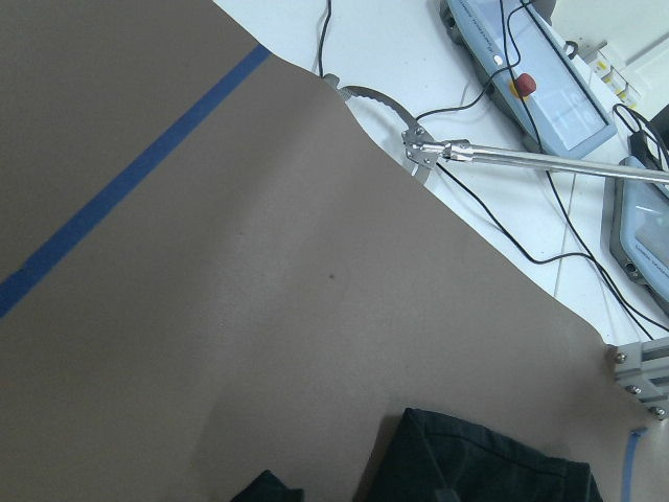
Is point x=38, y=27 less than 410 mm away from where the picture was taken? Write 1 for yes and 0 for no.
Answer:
1
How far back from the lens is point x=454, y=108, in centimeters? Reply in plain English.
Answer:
From where the picture was taken, point x=454, y=108 is about 61.8 cm away.
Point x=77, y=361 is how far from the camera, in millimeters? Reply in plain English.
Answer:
Point x=77, y=361 has a depth from the camera of 207 mm.
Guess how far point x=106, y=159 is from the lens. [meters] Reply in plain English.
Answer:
From the viewpoint of this photo, point x=106, y=159 is 0.247 m away.
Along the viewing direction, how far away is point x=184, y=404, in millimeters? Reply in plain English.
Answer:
From the viewpoint of this photo, point x=184, y=404 is 222 mm away.
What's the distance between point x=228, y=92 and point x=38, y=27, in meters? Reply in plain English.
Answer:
As the crow flies, point x=228, y=92 to point x=38, y=27 is 0.104 m.
